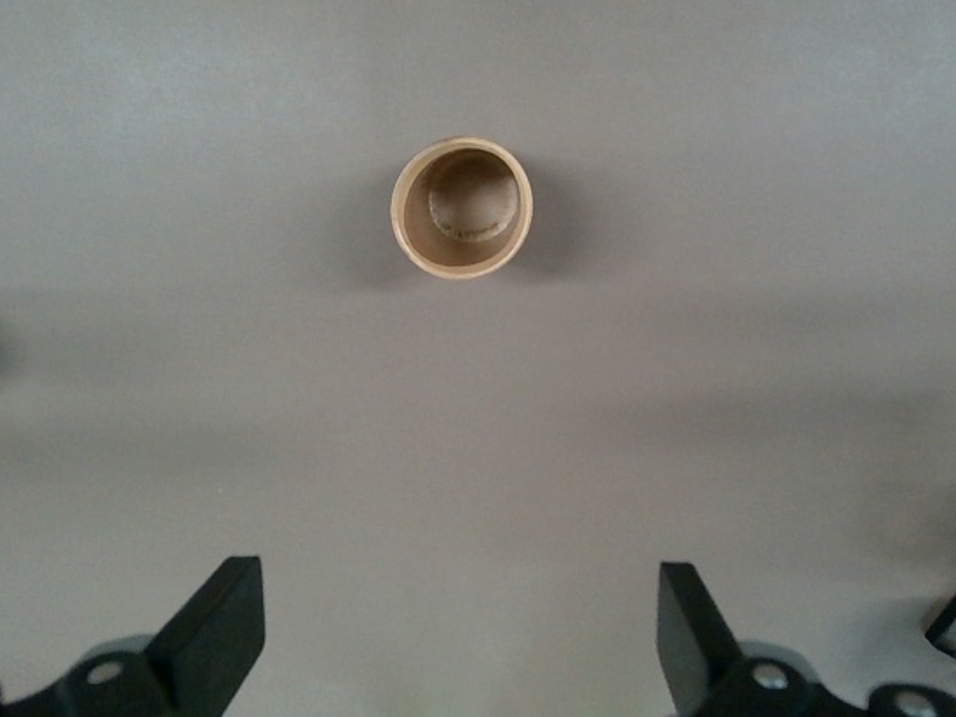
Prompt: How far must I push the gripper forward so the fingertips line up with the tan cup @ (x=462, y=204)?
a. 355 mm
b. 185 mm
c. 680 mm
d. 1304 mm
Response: a.

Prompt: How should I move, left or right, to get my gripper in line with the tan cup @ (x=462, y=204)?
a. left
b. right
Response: a.

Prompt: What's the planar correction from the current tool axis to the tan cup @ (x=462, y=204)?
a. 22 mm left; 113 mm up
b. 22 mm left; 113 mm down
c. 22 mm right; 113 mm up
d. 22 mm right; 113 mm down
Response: a.

